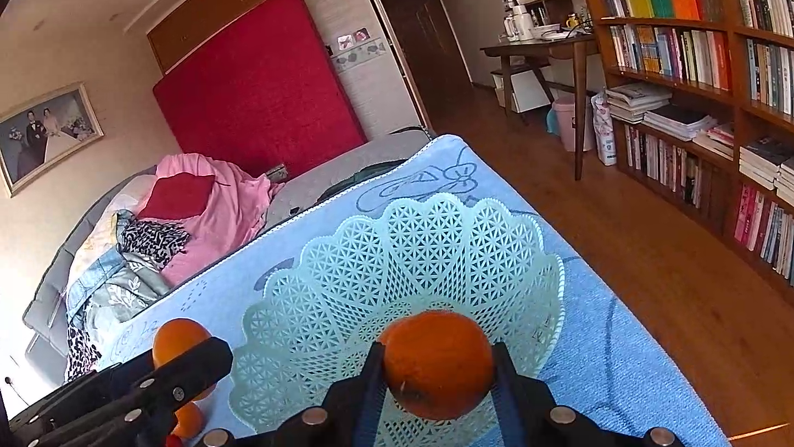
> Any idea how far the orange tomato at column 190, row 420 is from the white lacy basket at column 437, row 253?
0.267 metres
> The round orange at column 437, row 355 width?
0.034 metres
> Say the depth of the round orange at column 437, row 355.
0.097 metres
